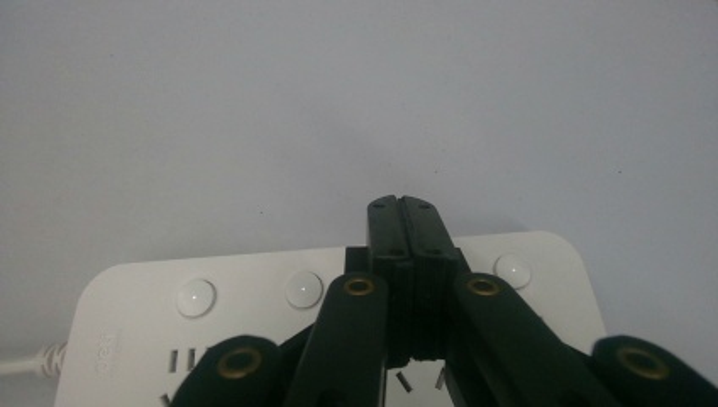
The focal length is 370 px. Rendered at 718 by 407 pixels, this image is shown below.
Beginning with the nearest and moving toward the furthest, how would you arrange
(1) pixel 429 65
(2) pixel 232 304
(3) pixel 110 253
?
(2) pixel 232 304
(3) pixel 110 253
(1) pixel 429 65

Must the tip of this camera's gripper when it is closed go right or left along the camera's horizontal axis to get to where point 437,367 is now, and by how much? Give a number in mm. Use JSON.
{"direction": "right", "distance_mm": 20}

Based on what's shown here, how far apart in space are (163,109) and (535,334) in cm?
22.6

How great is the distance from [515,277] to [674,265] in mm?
104

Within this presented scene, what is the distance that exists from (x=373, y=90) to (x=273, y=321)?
0.482ft

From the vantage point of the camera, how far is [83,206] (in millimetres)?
191

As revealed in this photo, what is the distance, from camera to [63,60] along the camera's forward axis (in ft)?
0.75

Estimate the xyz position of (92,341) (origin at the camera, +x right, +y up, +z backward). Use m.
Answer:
(-0.099, -0.052, -0.136)

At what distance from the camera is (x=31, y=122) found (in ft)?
0.69

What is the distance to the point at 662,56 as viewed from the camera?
24.0 cm

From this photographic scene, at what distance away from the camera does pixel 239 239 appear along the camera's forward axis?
7.26 inches

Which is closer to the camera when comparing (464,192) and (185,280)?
(185,280)

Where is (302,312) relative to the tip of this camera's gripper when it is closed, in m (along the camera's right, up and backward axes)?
(-0.030, -0.035, -0.029)

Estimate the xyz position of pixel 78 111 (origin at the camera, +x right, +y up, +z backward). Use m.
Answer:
(-0.164, 0.054, -0.214)

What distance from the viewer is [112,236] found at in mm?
184

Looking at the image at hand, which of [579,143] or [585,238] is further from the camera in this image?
[579,143]

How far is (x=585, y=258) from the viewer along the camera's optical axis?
0.18m

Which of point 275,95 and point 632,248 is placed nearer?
point 632,248

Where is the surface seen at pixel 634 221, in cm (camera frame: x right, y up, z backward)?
(14.6, -1.0, -19.3)

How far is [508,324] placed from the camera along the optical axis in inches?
2.39

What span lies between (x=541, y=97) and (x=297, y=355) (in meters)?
0.22

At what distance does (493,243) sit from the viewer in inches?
6.04

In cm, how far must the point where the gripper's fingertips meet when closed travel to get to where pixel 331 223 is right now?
8.0

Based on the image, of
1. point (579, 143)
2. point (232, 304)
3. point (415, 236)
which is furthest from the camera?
point (579, 143)

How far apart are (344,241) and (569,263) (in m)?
0.10

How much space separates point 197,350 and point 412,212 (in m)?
0.10

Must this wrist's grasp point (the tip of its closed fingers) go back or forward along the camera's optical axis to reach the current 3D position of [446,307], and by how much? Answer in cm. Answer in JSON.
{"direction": "back", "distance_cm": 3.8}
